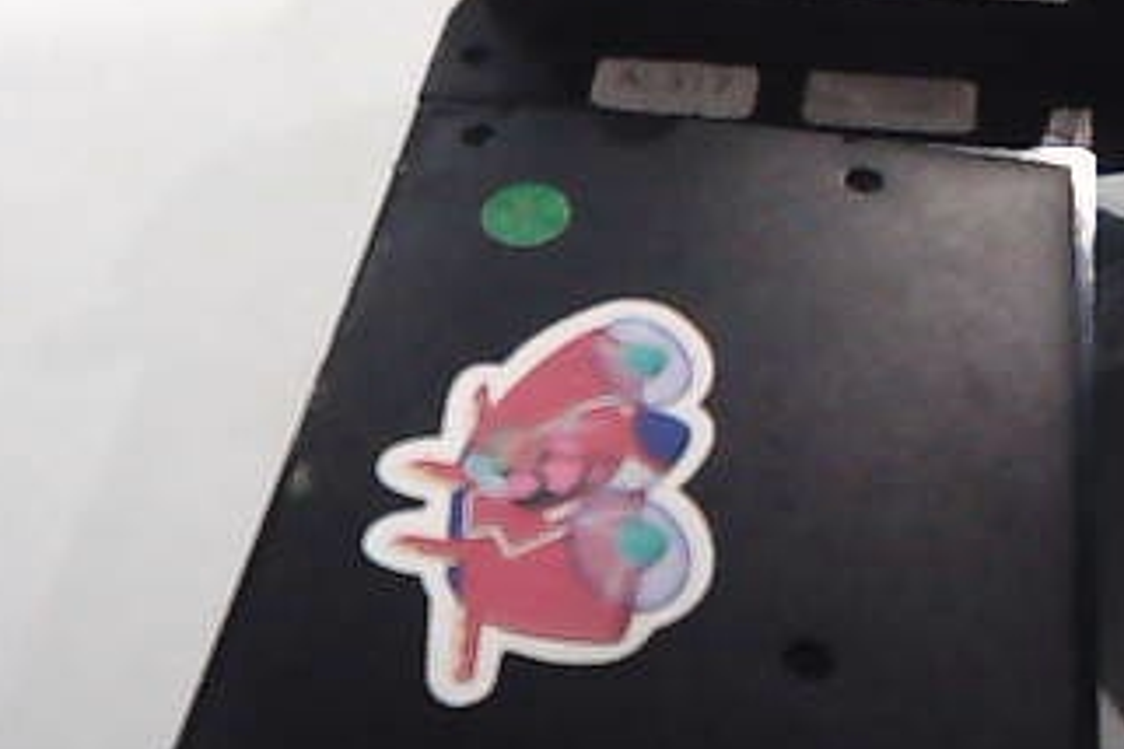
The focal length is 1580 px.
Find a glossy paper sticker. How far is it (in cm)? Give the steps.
Location: (554, 540)
Opposite edges: (411, 574), (712, 431)
Size in the image = sqrt((712 - 411)**2 + (574 - 431)**2) = 333 px
Real size ~ 3.5 cm
Depth = focal length * real size / size in the image = 1580 * 3.5 / 333 = 16.6 cm
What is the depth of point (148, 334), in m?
0.205
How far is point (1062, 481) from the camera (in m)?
0.157
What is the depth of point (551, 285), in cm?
17.6
